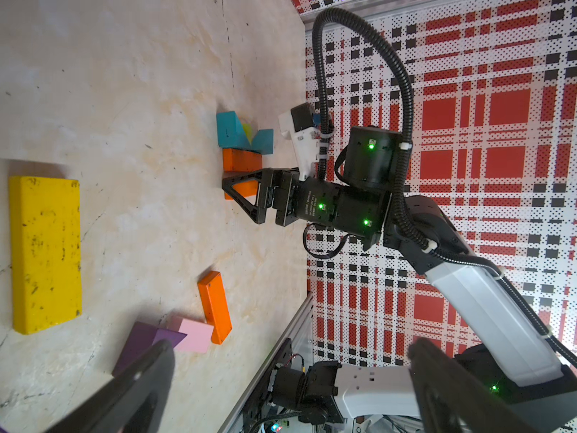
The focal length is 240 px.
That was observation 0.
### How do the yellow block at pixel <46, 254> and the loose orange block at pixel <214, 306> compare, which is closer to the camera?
The yellow block.

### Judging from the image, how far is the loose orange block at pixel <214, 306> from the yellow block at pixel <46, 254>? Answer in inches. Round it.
Approx. 7 inches.

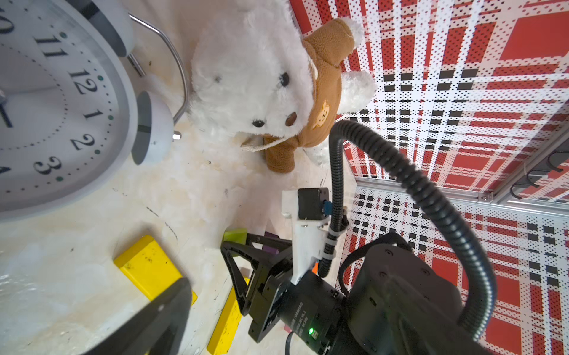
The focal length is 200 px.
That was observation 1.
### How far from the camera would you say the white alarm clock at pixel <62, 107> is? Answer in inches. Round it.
Approx. 4 inches.

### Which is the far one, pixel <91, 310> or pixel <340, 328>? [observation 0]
Pixel <340, 328>.

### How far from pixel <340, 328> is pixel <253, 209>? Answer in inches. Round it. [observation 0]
Approx. 23 inches.

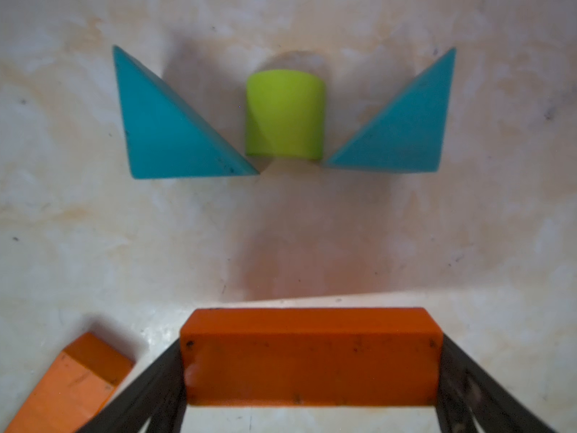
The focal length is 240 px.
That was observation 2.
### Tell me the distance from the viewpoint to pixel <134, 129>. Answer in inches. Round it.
Approx. 3 inches.

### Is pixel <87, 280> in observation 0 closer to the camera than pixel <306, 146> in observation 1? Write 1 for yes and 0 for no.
1

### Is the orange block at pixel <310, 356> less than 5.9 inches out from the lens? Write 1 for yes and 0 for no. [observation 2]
1

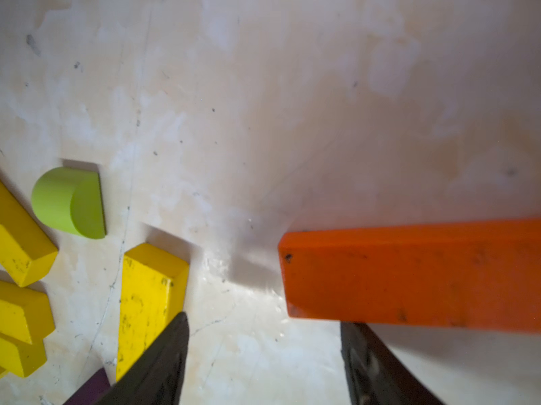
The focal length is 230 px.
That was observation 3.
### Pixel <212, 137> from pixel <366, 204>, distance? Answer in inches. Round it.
Approx. 3 inches.

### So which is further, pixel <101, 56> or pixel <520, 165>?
Pixel <101, 56>.

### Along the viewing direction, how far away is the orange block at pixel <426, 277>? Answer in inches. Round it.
Approx. 3 inches.

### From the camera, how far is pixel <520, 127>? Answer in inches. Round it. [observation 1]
Approx. 17 inches.

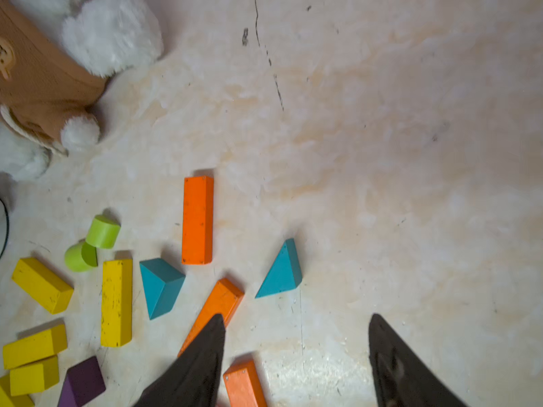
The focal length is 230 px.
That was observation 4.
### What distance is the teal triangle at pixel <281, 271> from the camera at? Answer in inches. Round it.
Approx. 8 inches.

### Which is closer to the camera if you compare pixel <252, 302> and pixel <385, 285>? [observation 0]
Pixel <252, 302>.

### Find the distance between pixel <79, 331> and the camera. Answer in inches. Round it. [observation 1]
Approx. 6 inches.

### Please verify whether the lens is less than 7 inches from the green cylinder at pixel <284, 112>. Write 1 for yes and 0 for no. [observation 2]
1

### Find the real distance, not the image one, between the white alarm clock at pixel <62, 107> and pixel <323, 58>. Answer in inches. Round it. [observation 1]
Approx. 9 inches.

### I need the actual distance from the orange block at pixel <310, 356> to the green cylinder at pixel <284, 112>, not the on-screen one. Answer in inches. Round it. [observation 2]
Approx. 3 inches.

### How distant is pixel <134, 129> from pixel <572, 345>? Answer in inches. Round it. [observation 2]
Approx. 9 inches.

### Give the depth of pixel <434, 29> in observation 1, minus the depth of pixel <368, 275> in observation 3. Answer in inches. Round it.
10 inches.

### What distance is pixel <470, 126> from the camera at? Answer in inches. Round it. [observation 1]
Approx. 18 inches.

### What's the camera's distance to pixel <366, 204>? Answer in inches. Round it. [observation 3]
Approx. 4 inches.

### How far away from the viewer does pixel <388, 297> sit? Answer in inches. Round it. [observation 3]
Approx. 3 inches.

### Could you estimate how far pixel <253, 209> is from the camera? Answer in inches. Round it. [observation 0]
Approx. 12 inches.

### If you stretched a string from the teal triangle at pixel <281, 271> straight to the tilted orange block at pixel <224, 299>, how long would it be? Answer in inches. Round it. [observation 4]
Approx. 3 inches.

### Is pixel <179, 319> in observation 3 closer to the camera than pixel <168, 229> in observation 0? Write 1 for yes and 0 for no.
1

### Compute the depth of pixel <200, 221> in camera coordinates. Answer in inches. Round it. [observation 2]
Approx. 5 inches.

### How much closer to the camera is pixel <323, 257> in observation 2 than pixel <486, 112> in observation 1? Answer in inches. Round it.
12 inches.

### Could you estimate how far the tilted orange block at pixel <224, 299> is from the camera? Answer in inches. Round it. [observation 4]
Approx. 9 inches.

